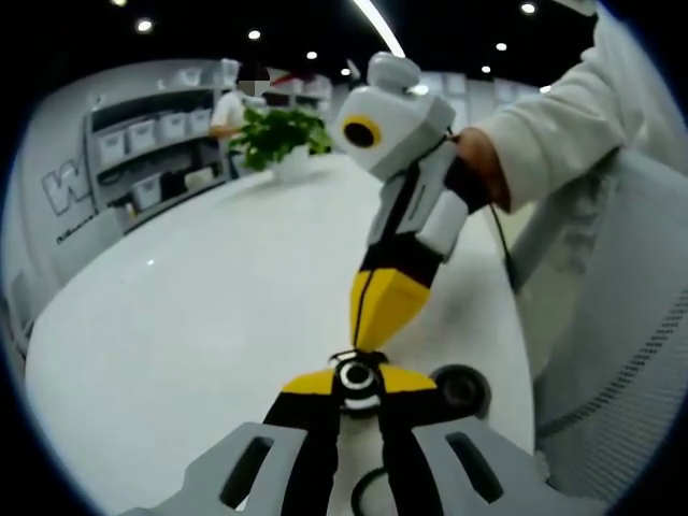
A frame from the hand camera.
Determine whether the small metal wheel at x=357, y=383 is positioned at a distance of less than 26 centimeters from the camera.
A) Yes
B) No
A)
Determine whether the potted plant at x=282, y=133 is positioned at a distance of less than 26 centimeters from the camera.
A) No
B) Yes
A)
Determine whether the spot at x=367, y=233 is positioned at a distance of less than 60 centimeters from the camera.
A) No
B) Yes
B)
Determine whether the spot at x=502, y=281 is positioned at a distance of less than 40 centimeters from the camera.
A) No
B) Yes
B)
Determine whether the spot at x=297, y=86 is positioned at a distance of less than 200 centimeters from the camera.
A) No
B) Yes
A)
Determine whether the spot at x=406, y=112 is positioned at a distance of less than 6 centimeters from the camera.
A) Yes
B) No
B)
